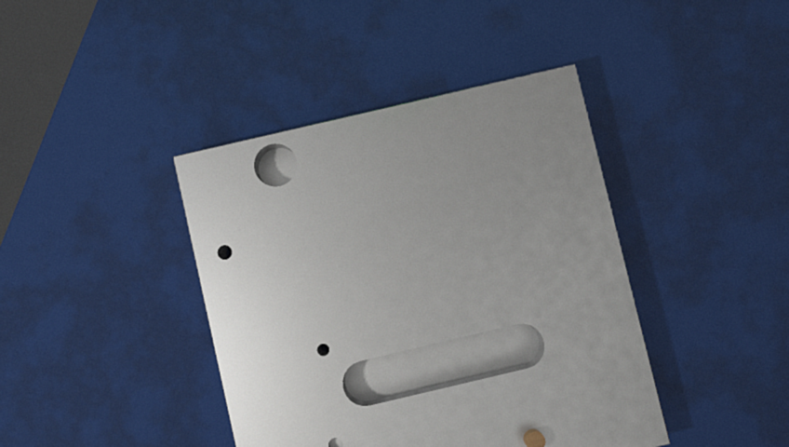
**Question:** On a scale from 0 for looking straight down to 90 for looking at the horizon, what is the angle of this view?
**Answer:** 3 deg.

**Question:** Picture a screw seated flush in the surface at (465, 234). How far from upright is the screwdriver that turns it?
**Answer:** 0 deg.

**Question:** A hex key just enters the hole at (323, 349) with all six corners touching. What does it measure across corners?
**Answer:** 6 mm.

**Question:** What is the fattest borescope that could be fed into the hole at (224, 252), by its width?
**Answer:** 7 mm.

